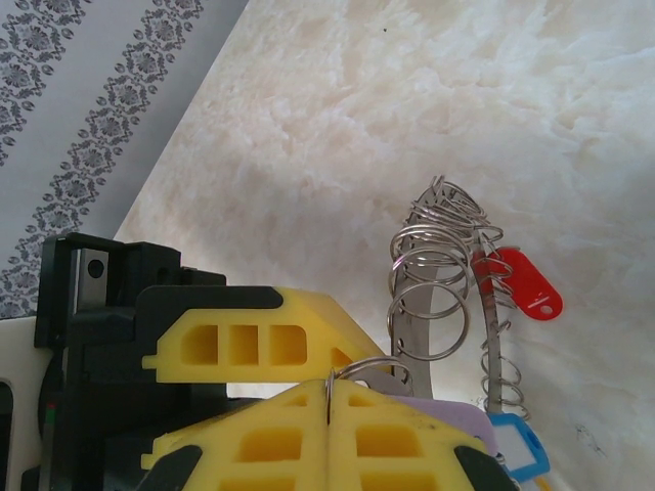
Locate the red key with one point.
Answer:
(524, 288)

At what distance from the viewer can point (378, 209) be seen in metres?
0.332

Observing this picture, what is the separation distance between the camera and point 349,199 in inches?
14.02

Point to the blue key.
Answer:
[517,452]

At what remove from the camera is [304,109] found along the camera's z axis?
1.457 feet

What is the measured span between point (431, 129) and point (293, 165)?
0.513ft

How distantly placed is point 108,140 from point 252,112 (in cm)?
30.1

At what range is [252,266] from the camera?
0.411 meters

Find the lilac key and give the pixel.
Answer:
(450,417)

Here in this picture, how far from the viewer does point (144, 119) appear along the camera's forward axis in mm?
680

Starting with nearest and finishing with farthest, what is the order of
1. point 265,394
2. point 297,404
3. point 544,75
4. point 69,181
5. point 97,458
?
point 297,404
point 97,458
point 544,75
point 265,394
point 69,181

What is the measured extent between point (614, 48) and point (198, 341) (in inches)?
11.88

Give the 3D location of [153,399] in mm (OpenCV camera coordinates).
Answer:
(-56, 48, 129)

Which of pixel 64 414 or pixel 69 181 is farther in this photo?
pixel 69 181

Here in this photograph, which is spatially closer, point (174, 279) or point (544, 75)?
point (174, 279)

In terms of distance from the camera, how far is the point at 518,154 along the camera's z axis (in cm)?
27.0

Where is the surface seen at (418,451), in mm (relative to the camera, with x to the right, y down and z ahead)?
(15, 34, 67)

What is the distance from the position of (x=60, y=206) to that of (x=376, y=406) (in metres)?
0.739

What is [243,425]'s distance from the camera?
0.230 feet

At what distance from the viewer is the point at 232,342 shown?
0.354ft
